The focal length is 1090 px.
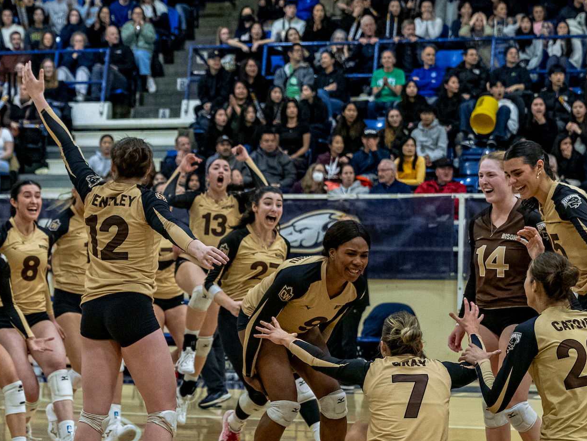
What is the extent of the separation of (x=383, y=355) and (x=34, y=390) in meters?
4.03

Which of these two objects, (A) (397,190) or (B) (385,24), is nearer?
(A) (397,190)

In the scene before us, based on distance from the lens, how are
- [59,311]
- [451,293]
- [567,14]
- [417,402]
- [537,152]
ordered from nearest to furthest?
[417,402], [537,152], [59,311], [451,293], [567,14]

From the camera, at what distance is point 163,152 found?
60.4 feet

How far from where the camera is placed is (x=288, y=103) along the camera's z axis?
16135mm

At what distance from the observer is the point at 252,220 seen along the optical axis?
28.9 feet

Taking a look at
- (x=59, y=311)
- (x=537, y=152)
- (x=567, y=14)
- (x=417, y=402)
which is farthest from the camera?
(x=567, y=14)

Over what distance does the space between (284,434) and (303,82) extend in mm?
8429

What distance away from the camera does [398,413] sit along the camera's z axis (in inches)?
211

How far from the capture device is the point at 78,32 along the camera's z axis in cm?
1977

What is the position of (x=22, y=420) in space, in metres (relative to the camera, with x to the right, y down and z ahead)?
(-1.99, 1.47, 7.98)

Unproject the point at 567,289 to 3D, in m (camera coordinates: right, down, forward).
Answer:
(1.41, 0.35, 5.55)

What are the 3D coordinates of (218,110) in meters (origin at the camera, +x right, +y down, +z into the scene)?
(-1.12, -1.65, 16.40)

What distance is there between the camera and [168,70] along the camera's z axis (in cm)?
2039

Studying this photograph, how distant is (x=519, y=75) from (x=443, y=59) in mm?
1917

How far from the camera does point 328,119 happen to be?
1646cm

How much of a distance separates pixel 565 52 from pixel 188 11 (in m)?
7.51

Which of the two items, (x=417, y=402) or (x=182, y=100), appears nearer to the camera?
(x=417, y=402)

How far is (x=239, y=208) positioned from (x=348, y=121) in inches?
220

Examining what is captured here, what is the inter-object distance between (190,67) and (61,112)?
234 centimetres

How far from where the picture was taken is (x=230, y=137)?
1648 centimetres

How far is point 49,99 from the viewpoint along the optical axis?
18.4 meters

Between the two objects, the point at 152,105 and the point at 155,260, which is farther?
the point at 152,105
